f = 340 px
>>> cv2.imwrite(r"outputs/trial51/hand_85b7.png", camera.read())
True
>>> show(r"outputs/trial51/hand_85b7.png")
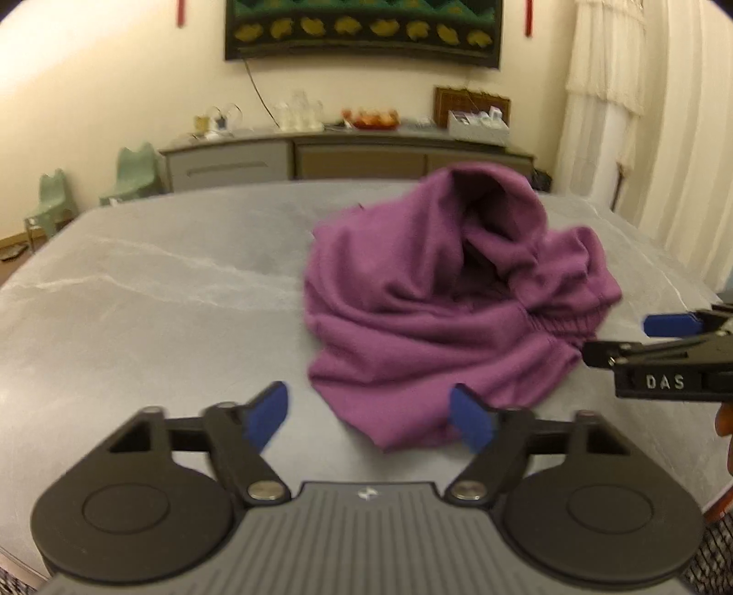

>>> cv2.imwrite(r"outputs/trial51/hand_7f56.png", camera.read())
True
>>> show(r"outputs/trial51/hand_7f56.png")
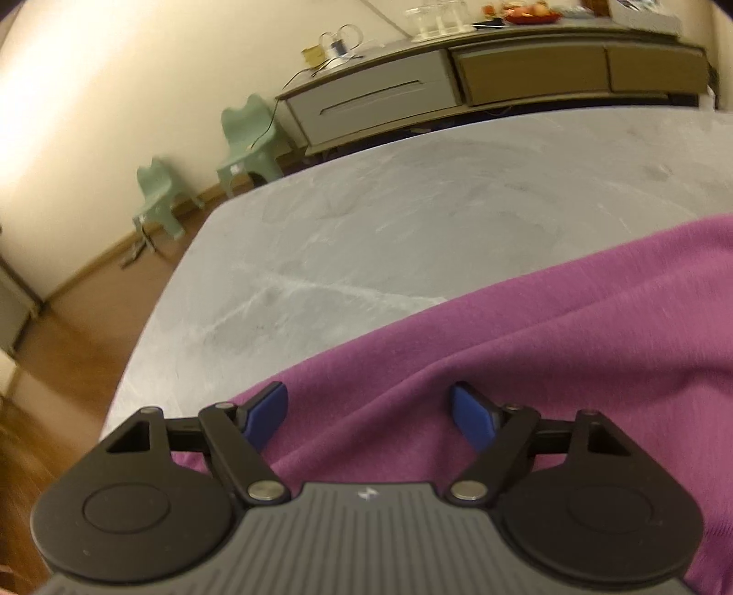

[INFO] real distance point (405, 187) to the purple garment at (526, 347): 0.21 m
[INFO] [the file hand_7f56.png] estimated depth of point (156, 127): 1.46 m
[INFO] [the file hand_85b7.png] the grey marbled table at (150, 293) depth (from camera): 0.34 m
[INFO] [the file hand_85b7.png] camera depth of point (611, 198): 1.45 m
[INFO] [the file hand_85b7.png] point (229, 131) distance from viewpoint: 1.51 m
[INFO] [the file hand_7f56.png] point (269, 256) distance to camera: 0.31 m
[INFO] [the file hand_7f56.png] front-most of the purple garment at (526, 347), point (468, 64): the purple garment at (526, 347)
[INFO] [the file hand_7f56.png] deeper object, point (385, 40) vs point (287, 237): point (385, 40)
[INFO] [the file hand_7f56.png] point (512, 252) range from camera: 0.21 m
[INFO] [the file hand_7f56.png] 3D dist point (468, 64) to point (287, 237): 1.03 m
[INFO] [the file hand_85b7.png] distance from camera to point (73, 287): 0.34 m
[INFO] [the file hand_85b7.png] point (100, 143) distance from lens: 1.47 m
